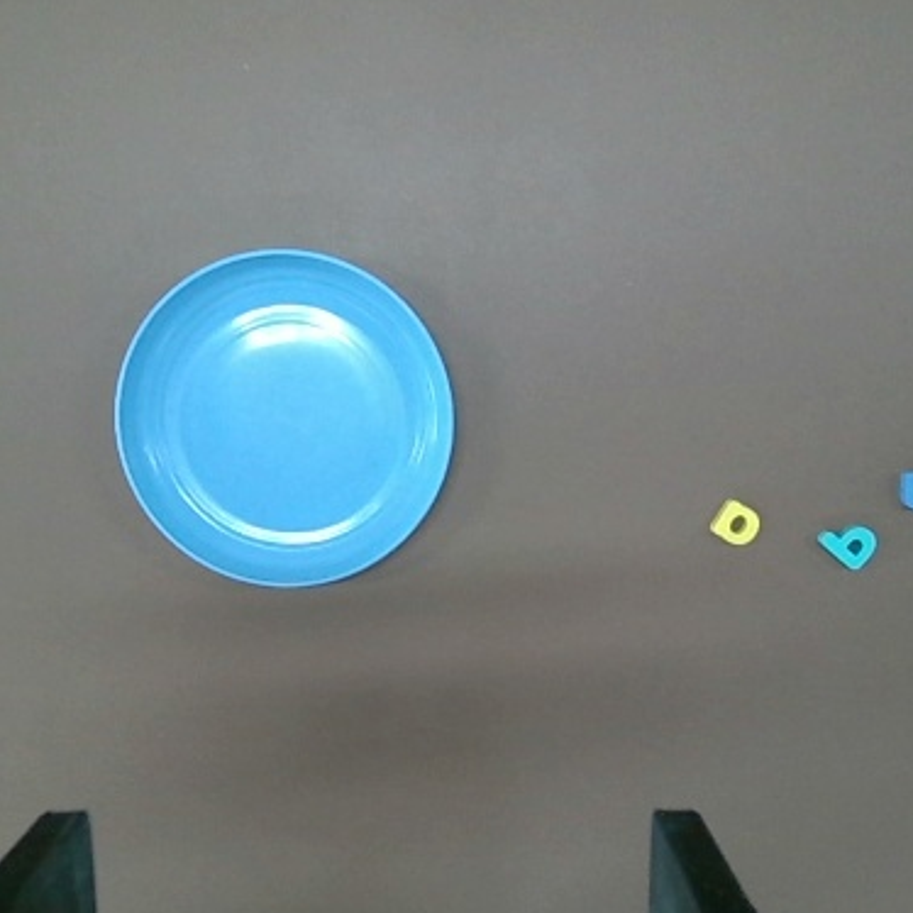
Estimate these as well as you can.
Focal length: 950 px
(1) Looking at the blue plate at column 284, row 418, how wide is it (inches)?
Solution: Close to 7.8in.
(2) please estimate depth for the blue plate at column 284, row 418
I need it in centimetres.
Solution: 57.1cm, roughly.
